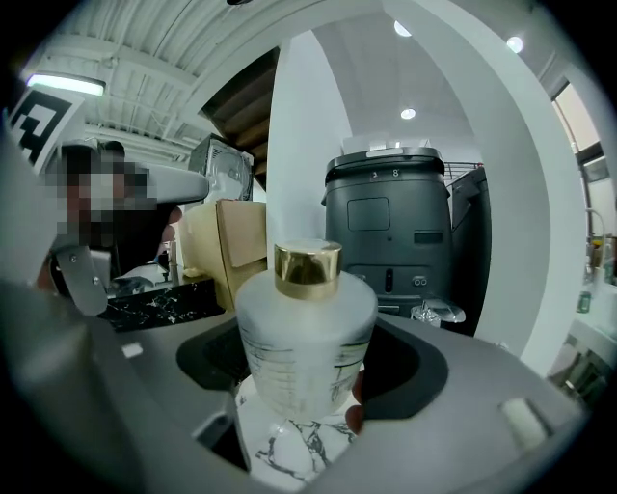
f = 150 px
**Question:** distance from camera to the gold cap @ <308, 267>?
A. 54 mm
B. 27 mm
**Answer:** A

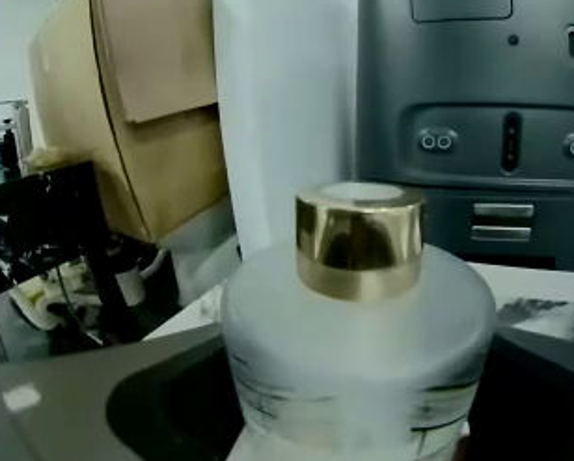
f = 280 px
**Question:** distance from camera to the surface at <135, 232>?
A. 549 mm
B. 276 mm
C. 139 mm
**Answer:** A

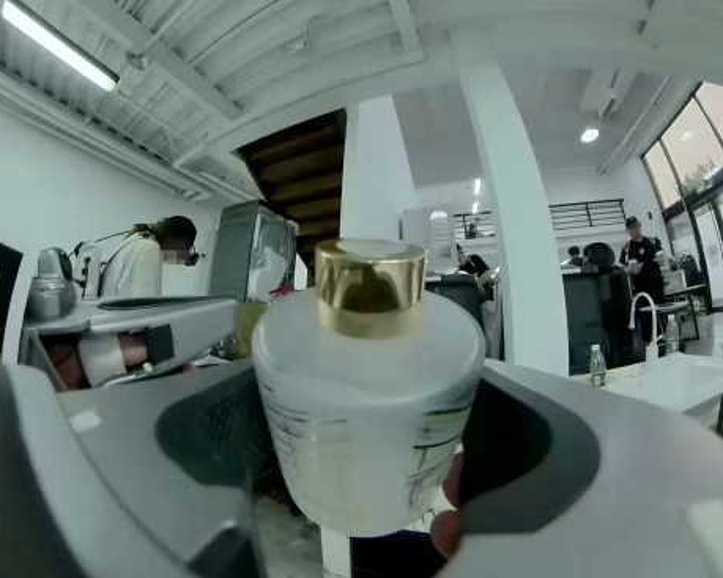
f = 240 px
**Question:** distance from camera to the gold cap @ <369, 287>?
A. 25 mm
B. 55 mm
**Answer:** B

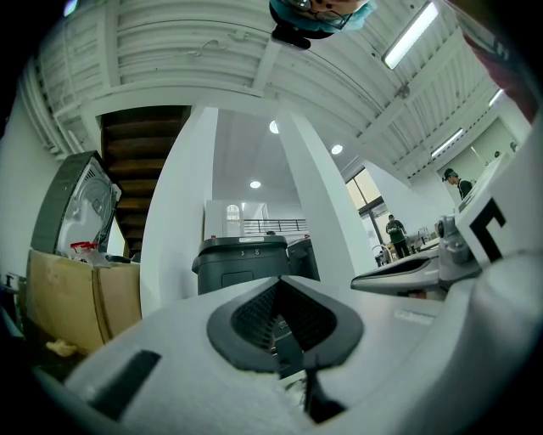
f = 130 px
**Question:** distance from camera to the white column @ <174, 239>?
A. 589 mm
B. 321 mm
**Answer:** A

